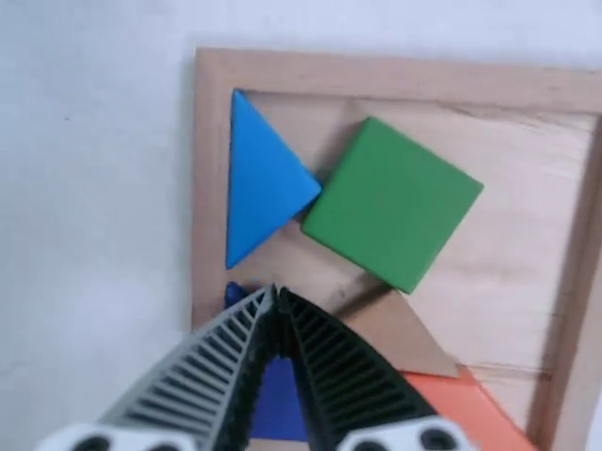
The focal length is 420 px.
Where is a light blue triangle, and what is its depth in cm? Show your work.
Location: (259, 179)
Edge pixels: (229, 179), (319, 182)
Apparent size = √((319 - 229)² + (182 - 179)²) = 90 px
True size ≈ 2.4 cm
Depth = focal length · true size / apparent size = 420 · 2.4 / 90 = 11.2 cm
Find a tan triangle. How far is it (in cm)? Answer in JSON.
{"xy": [404, 339], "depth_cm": 12.2}
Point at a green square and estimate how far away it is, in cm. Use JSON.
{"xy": [390, 201], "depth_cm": 11.2}
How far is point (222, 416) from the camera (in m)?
0.080
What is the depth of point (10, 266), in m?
0.125
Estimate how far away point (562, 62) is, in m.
0.109
